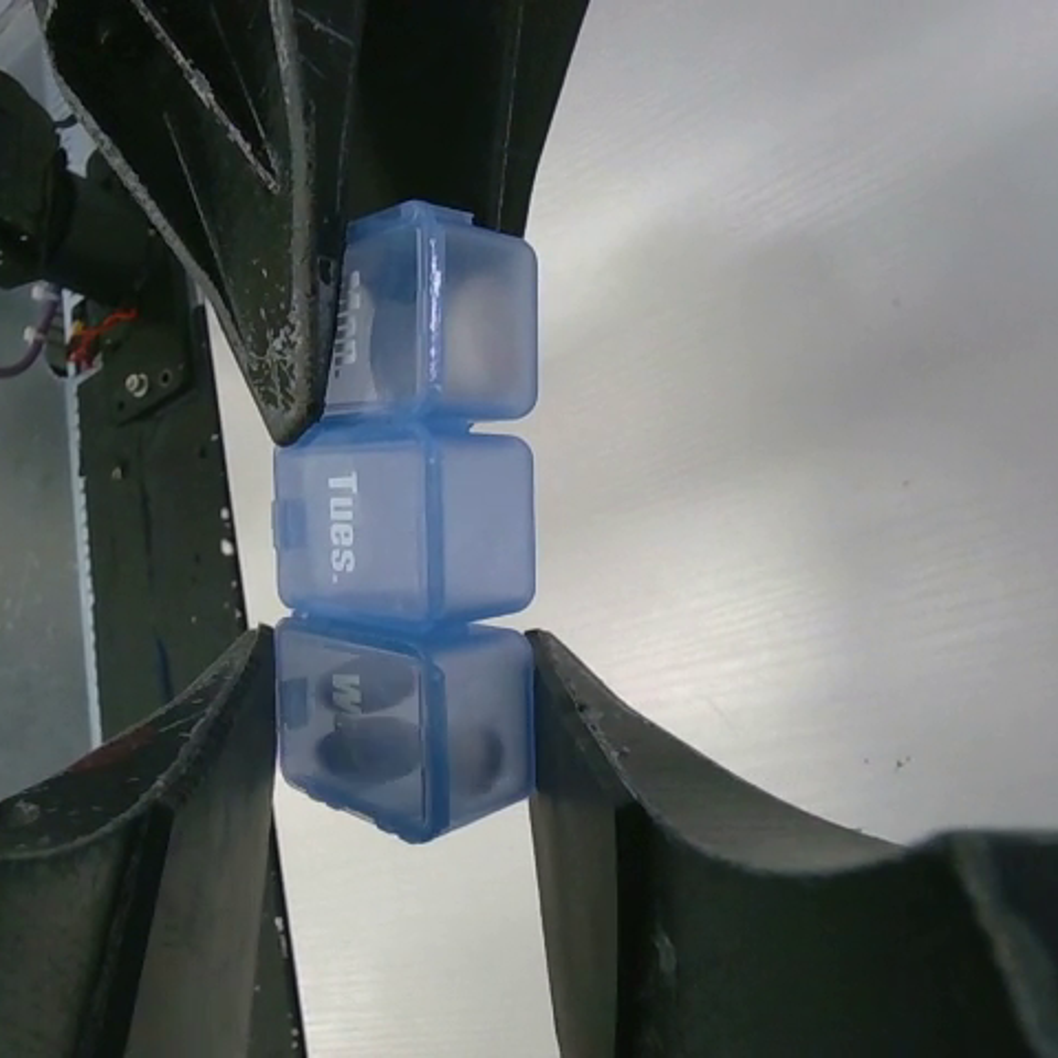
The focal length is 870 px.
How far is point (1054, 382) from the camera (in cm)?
25.3
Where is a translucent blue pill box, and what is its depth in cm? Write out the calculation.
Pixel: (402, 728)
Edges: (404, 633), (404, 838)
Size in the image = 838 − 633 = 205 px
True size ≈ 2.7 cm
Distance from the camera = focal length × true size ÷ size in the image = 870 × 2.7 ÷ 205 = 11.5 cm
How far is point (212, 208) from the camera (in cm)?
13.6
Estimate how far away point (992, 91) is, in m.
0.273
